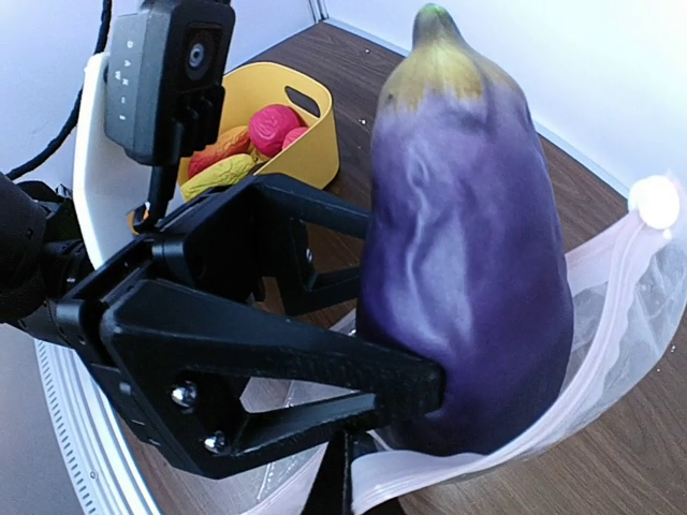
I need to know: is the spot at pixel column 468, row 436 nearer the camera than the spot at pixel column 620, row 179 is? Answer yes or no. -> Yes
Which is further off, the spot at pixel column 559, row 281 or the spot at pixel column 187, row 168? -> The spot at pixel column 187, row 168
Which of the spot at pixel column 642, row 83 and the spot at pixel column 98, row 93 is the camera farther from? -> The spot at pixel column 642, row 83
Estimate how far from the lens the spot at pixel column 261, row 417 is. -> Roughly 0.100 meters
